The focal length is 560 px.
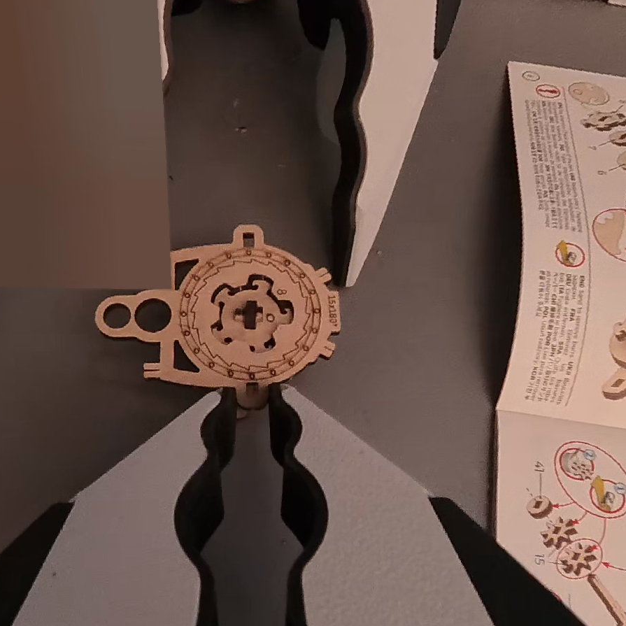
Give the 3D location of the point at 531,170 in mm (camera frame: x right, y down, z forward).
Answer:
(71, -42, 211)

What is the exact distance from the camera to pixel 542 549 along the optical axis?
15.5 centimetres

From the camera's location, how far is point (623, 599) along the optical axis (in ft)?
0.491

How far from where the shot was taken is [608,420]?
177 mm

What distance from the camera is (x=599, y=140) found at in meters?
0.225

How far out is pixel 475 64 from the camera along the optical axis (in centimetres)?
25.4

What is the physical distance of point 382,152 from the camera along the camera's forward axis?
179 millimetres

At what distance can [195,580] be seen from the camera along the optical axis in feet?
0.238

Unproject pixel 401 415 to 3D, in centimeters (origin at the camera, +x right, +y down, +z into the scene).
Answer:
(2.7, 3.3, 17.3)

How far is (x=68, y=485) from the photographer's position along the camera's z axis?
0.491ft

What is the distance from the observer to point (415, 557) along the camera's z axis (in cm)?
8.0
